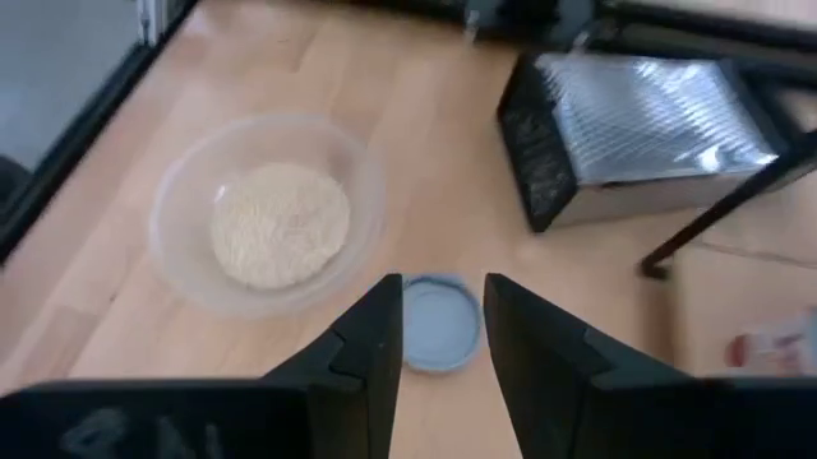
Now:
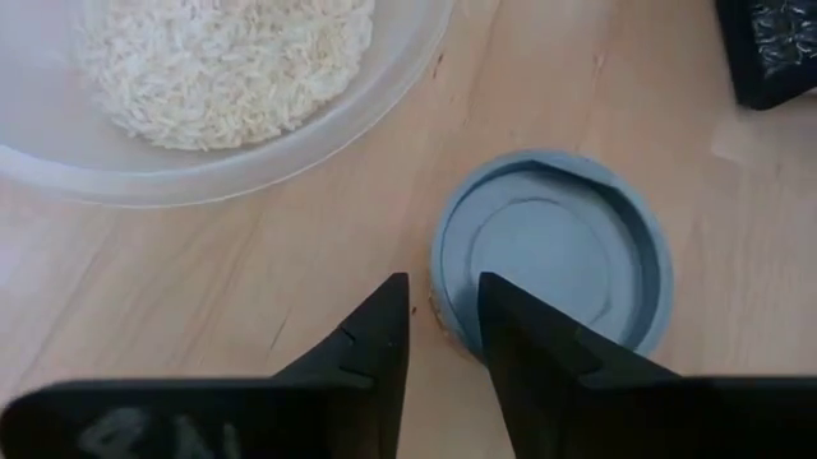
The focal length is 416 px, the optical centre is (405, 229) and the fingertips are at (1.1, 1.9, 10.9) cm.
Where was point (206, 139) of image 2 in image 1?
[278, 282]
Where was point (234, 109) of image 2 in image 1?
[289, 266]
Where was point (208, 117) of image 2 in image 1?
[278, 272]
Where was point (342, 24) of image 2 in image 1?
[336, 221]
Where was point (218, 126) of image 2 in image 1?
[283, 276]
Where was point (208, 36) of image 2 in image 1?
[274, 234]
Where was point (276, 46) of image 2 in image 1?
[305, 234]
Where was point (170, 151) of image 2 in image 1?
[263, 290]
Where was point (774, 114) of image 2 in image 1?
[551, 236]
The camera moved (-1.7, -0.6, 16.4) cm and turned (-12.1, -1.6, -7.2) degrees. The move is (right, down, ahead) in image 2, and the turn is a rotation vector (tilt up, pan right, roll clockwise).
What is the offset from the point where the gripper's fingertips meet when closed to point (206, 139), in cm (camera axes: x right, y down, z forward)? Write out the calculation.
Same point in image 1: (278, 282)
Lens distortion: small
Corrected for the turn = (278, 282) rotated by (12.1, 1.6, 7.2) degrees = (291, 178)
Parallax in x = 291 - 206 = 85 px
Pixels from centre = 291 - 405 = -114 px
Depth = (focal length * move right - pixels from centre * move ahead) / parallax = (416 * (-1.7) - (-114) * 16.4) / 85 = (-707.2 - (-1869.6)) / 85 = 1162.4 / 85 = 13.7 cm
Right of the camera = (x - centre x) * depth / focal length = (206 - 405) * 13.7 / 416 = -6.6 cm
Down from the camera = (y - centre y) * depth / focal length = (139 - 229) * 13.7 / 416 = -3.0 cm
Offset = (right, down, depth) - fingertips = (-6.6, -3.0, 13.7) - (1.1, 1.9, 10.9) = (-7.7, -4.9, 2.8) cm
Between the fingers? no
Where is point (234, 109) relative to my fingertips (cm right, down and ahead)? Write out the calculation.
Same point in image 1: (289, 266)
Lens distortion: small
Corrected for the turn = (289, 266) rotated by (12.1, 1.6, 7.2) degrees = (302, 164)
Parallax in x = 302 - 234 = 68 px
Pixels from centre = 302 - 405 = -103 px
Depth = (focal length * move right - pixels from centre * move ahead) / parallax = (416 * (-1.7) - (-103) * 16.4) / 68 = (-707.2 - (-1689.2)) / 68 = 982 / 68 = 14.4 cm
Right of the camera = (x - centre x) * depth / focal length = (234 - 405) * 14.4 / 416 = -5.9 cm
Down from the camera = (y - centre y) * depth / focal length = (109 - 229) * 14.4 / 416 = -4.2 cm
Offset = (right, down, depth) - fingertips = (-5.9, -4.2, 14.4) - (1.1, 1.9, 10.9) = (-7.0, -6.1, 3.5) cm
Between the fingers? no
